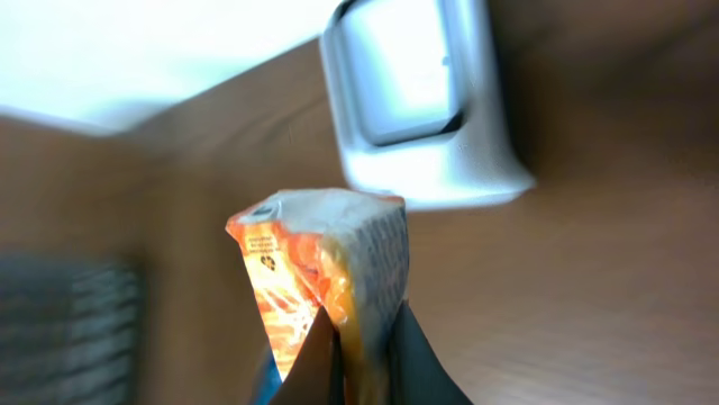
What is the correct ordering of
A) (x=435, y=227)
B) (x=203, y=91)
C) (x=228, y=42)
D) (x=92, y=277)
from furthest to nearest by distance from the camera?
1. (x=92, y=277)
2. (x=203, y=91)
3. (x=228, y=42)
4. (x=435, y=227)

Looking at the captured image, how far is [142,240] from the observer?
51.3 cm

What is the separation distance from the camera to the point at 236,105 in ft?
1.331

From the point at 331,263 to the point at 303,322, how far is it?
0.029m

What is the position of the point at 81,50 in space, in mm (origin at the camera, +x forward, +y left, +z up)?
(370, 282, 155)

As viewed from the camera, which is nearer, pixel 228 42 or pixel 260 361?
pixel 260 361

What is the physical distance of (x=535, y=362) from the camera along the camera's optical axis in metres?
0.190

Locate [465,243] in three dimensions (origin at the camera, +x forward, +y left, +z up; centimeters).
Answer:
(22.2, -6.7, -2.6)

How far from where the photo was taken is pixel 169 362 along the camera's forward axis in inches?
16.54

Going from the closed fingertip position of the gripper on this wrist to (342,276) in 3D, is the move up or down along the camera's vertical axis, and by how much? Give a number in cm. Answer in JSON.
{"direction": "up", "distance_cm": 1.8}

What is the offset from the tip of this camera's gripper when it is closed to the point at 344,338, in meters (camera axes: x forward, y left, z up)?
(-0.014, 0.002, 0.004)

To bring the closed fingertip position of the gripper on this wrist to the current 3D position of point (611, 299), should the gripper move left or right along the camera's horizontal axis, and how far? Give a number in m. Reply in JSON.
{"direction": "right", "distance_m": 0.123}

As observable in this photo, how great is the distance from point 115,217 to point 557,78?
0.644 m

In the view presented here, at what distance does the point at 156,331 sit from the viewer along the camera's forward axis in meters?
0.451

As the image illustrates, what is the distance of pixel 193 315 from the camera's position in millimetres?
401

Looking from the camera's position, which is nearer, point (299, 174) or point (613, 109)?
point (613, 109)

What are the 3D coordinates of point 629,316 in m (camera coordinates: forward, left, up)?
(0.168, -0.127, -0.054)

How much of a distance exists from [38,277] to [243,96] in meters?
0.352

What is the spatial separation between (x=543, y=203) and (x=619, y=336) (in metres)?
0.072

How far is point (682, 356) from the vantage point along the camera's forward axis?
0.509 feet

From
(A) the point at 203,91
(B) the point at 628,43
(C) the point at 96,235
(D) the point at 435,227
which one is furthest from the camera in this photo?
(C) the point at 96,235

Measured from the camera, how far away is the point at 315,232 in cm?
8.8

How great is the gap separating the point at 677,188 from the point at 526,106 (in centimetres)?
8.2

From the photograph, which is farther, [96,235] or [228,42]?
[96,235]

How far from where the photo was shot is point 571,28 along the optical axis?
200 mm

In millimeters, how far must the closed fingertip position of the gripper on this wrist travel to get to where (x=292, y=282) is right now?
21

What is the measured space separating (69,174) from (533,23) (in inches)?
33.78
